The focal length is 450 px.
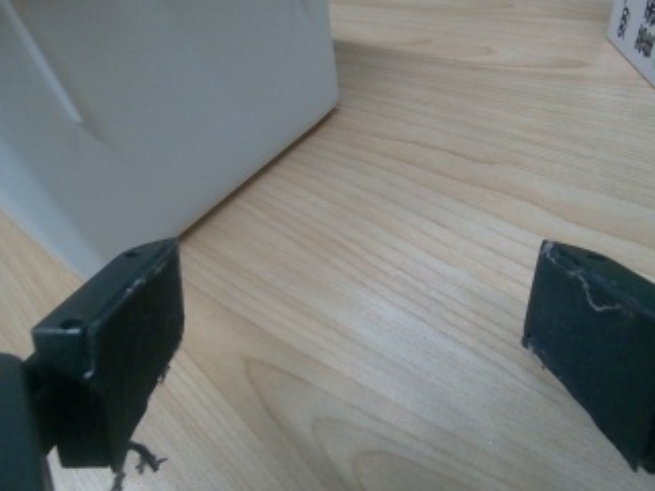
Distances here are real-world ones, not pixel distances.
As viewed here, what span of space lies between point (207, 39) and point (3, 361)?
0.14 m

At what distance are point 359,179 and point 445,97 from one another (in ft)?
0.25

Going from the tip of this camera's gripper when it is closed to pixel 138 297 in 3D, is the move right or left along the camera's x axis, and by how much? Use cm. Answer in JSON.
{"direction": "left", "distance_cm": 3.7}

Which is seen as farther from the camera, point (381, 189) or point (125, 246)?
point (381, 189)

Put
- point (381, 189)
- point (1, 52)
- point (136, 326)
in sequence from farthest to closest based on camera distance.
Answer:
point (381, 189) → point (1, 52) → point (136, 326)

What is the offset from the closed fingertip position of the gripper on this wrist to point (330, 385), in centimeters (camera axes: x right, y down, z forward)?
(-0.4, 3.6, 2.1)

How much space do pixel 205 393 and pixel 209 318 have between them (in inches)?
1.15

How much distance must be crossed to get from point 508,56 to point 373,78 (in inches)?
2.98

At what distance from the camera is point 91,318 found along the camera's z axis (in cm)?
6.3

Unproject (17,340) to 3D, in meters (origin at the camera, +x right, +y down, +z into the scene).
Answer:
(-0.120, 0.037, 0.166)

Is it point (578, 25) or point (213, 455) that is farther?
point (578, 25)

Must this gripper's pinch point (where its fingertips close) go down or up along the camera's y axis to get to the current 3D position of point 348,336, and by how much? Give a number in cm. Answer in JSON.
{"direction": "down", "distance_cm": 2.3}

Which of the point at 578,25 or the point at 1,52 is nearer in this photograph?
the point at 1,52

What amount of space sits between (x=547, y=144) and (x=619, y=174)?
3.1 centimetres

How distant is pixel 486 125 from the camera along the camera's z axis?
0.21m

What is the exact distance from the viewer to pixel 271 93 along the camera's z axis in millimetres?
198

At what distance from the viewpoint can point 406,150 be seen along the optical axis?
0.21 meters

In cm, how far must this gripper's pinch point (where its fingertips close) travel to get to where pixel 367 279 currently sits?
4.8

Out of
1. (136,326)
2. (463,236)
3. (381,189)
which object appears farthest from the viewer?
(381,189)

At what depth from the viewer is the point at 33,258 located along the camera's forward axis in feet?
0.65

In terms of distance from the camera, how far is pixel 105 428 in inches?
2.56

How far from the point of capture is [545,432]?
11.6 centimetres

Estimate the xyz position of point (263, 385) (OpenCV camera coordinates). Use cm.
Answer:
(-2.0, 4.4, 13.7)

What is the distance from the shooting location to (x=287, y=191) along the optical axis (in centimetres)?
20.1

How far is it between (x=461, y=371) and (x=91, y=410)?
10.0 cm

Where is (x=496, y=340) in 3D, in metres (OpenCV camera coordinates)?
(0.051, 0.029, 0.136)

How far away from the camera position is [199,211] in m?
0.19
